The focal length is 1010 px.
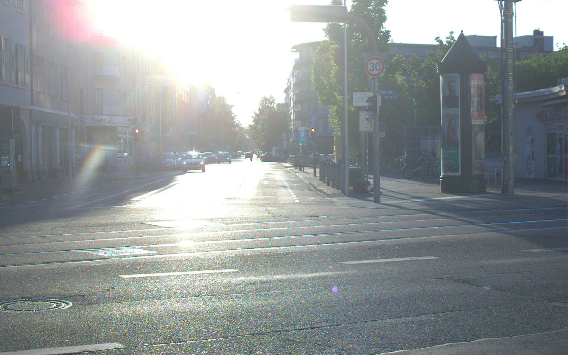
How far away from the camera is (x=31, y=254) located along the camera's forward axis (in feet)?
47.8

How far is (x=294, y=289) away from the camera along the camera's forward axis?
36.0 feet

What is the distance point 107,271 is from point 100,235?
5659 mm

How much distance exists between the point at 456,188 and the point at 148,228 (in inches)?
667

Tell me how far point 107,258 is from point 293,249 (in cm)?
273

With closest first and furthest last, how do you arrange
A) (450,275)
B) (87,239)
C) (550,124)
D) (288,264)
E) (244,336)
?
(244,336) < (450,275) < (288,264) < (87,239) < (550,124)

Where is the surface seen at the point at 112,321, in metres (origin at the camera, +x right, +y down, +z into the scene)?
(-1.51, 1.30, 9.00)

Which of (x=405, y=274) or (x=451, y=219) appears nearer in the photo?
(x=405, y=274)

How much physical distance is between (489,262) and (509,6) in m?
19.7

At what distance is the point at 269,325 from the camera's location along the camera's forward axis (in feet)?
28.6

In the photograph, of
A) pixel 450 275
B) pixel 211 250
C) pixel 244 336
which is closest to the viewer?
pixel 244 336

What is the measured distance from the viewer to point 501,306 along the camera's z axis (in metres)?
9.78

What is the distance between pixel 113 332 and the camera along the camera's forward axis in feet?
27.4

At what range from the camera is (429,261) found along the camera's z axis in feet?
43.5

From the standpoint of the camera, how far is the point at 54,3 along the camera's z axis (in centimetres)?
5688

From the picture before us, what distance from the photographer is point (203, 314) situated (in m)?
9.41

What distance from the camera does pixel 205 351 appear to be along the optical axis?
7755mm

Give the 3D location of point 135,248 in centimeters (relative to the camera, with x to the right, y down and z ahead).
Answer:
(-225, 114, 1557)

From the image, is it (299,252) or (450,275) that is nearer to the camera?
(450,275)

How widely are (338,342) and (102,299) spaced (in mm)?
3218

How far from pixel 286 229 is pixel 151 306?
350 inches

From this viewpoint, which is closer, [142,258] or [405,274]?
[405,274]

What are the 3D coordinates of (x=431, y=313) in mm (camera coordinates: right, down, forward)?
(1384, 1288, 9412)
